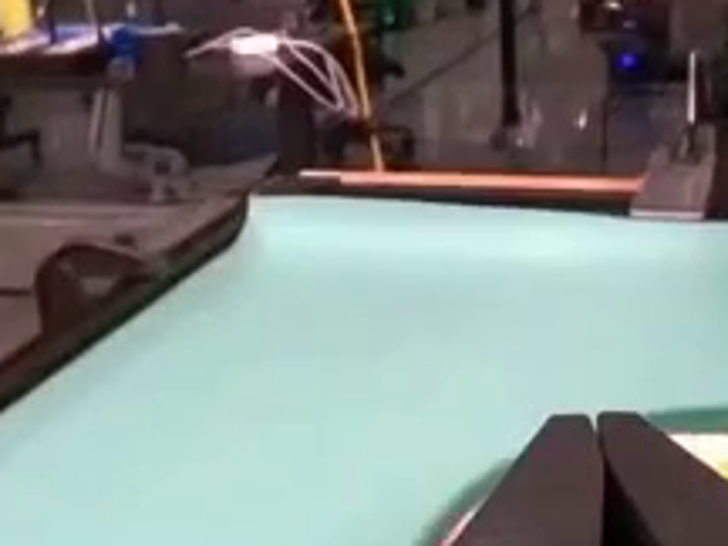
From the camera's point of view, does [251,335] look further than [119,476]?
Yes

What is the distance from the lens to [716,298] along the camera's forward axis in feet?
2.045

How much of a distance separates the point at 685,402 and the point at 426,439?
5.01 inches

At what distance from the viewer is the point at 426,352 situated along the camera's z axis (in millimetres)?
589

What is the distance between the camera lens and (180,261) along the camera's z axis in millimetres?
740

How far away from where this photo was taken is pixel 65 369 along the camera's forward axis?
615 millimetres

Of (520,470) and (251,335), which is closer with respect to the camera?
(520,470)

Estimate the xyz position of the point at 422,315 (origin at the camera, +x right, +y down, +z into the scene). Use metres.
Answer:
(0.036, 0.025, 0.639)

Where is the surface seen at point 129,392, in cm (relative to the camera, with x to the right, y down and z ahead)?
(-11.9, 6.2, 57.9)

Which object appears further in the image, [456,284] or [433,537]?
[456,284]

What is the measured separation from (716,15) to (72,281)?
1.405 ft

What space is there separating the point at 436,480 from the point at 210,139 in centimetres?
262.7

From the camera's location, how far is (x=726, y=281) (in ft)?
2.109

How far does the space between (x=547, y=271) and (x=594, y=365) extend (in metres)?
0.135

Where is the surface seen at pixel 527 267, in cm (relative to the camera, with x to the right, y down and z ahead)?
(10.6, -0.3, 69.3)

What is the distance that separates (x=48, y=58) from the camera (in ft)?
6.907

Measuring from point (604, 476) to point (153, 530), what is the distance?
0.391m

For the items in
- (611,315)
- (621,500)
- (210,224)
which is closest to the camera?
(621,500)

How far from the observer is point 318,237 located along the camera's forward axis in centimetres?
78.3

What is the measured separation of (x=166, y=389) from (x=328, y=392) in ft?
0.284

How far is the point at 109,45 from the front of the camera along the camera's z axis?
6.982 ft

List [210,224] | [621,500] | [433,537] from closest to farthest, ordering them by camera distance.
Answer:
[621,500]
[433,537]
[210,224]

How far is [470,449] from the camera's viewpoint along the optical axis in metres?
0.492
